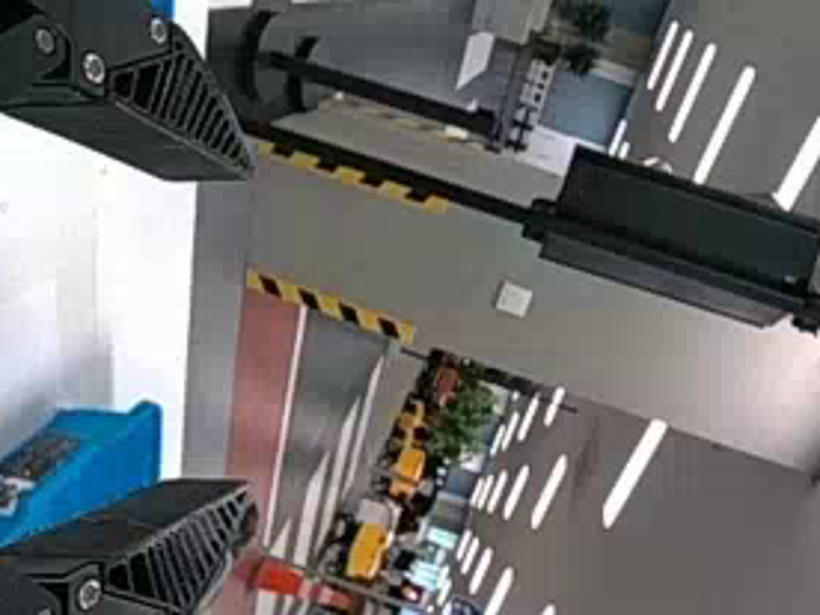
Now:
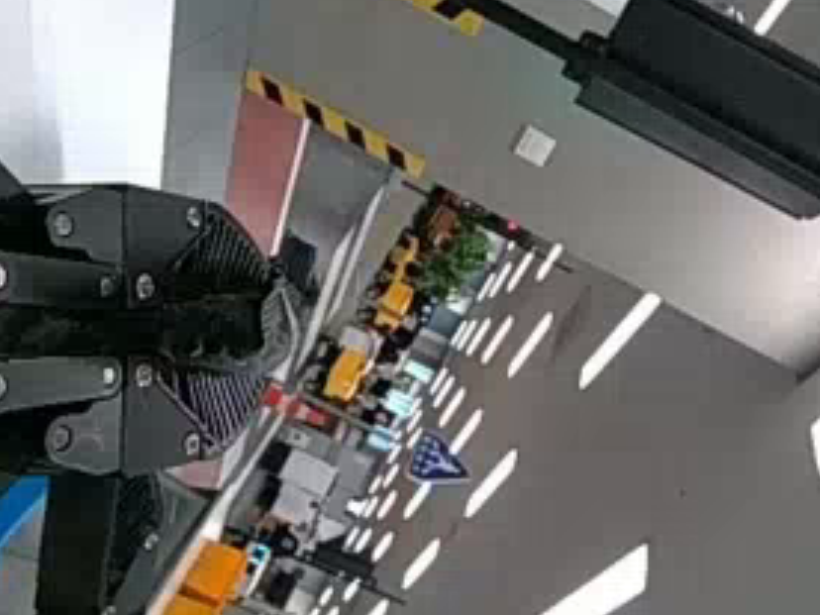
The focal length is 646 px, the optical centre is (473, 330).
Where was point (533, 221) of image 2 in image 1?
[526, 367]
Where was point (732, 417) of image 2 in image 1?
[759, 531]
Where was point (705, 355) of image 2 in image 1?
[720, 472]
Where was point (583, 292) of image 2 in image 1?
[593, 430]
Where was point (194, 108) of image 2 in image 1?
[201, 311]
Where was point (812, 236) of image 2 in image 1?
[785, 345]
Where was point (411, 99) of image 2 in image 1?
[396, 275]
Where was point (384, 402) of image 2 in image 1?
[411, 576]
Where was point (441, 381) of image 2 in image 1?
[466, 545]
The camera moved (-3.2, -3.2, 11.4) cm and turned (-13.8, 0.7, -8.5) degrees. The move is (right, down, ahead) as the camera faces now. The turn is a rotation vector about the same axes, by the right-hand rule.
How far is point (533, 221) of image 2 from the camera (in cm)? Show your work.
Match in image 1: (526, 367)
Lens distortion: small
Corrected for the turn = (526, 367) rotated by (13.8, -0.7, 8.5) degrees = (524, 218)
Disparity in x = 524 - 533 = -9 px, too small to triangulate
Depth by eye ≈ 266.6 cm
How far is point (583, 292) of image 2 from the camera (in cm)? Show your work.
Match in image 1: (593, 430)
Lens distortion: small
Corrected for the turn = (593, 430) rotated by (13.8, -0.7, 8.5) degrees = (579, 290)
Disparity in x = 579 - 583 = -4 px, too small to triangulate
Depth by eye ≈ 712.1 cm
